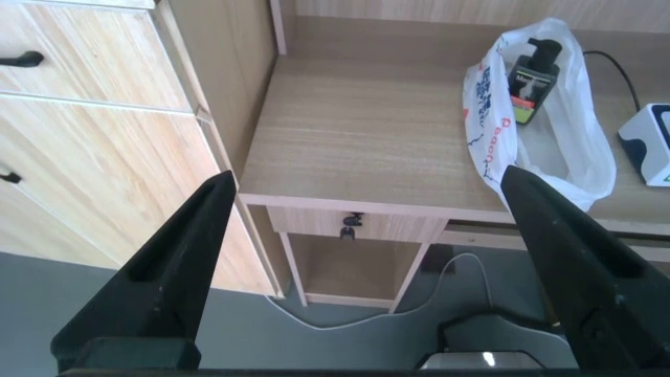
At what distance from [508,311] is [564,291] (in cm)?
117.8

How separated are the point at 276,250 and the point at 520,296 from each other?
2.671 ft

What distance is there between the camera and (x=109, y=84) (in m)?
0.412

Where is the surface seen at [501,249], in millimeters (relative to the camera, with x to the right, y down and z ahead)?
(608, 190, 1222)

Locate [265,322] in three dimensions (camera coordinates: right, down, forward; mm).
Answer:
(-198, 393, 1092)

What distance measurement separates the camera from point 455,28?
728 mm

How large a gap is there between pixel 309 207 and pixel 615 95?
58.8 centimetres

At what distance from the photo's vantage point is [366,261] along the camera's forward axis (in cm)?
106.9

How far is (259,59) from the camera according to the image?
23.58 inches

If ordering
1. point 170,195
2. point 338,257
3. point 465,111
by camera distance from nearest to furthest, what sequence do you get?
point 465,111 < point 170,195 < point 338,257

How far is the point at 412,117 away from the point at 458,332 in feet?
2.550

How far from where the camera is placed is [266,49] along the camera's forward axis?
24.71 inches

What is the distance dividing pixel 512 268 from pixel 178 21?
121.5 cm

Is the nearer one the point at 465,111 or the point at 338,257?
the point at 465,111

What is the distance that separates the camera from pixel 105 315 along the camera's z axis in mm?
74

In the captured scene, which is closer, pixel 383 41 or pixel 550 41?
pixel 550 41

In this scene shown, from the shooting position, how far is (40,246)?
1.015 meters

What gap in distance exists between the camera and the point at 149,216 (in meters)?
0.700

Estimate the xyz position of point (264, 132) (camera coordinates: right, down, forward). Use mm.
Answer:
(-104, -101, 562)

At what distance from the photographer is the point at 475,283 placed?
1156 mm

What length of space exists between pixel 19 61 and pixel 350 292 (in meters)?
0.862

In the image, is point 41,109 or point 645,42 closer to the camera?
point 41,109

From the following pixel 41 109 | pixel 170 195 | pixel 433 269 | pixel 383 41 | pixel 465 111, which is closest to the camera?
pixel 41 109
